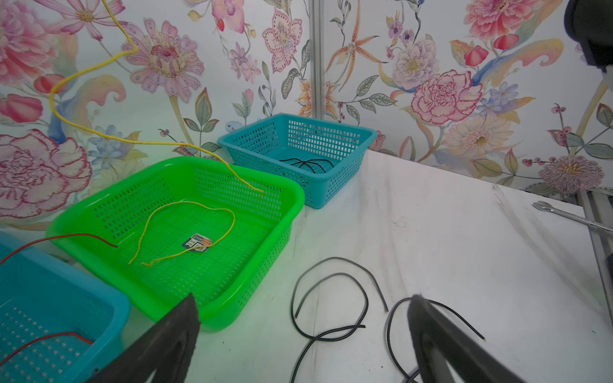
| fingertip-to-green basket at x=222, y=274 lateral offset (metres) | 0.133 left |
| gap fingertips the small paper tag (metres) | 0.381 |
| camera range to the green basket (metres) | 0.353 |
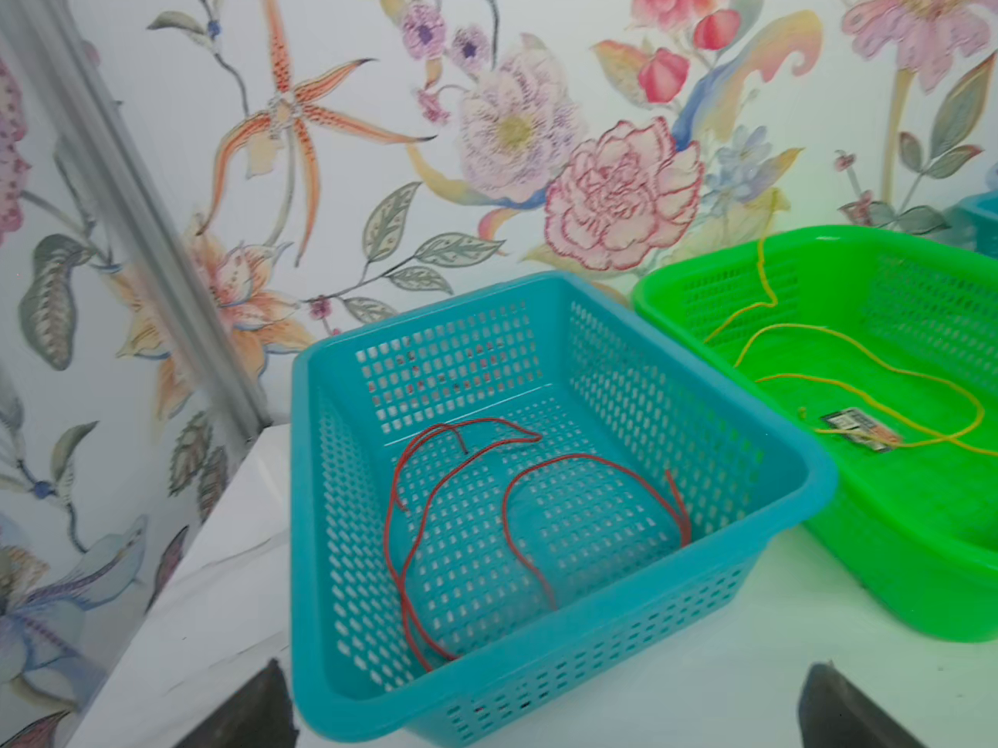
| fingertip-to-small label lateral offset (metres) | 0.255 right |
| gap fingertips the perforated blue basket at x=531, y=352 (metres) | 0.438 |
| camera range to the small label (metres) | 0.403 |
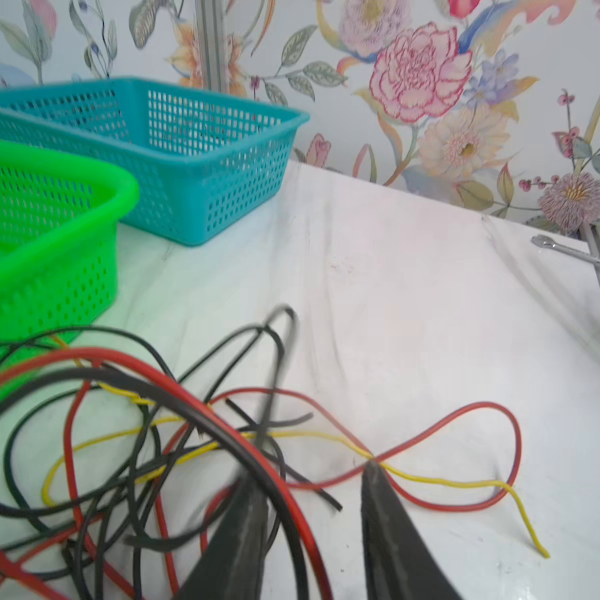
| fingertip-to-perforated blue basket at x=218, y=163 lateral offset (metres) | 0.095 left |
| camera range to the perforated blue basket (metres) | 0.329 |
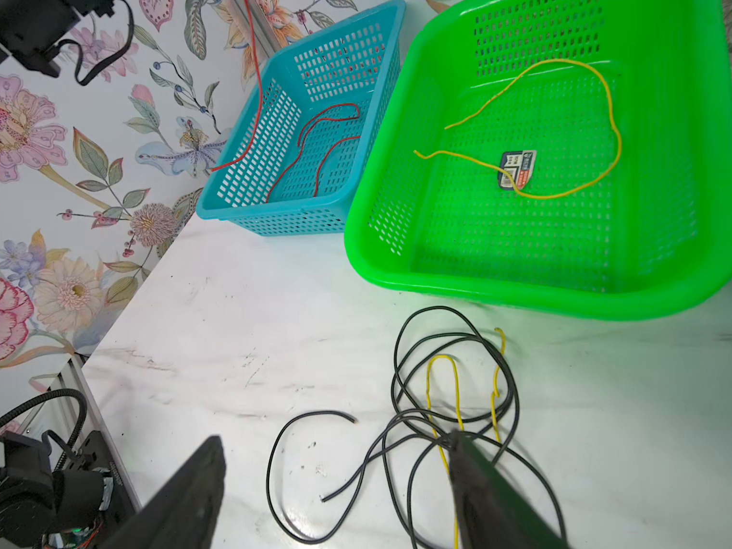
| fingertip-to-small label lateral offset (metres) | 0.206 right |
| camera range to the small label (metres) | 0.370 |
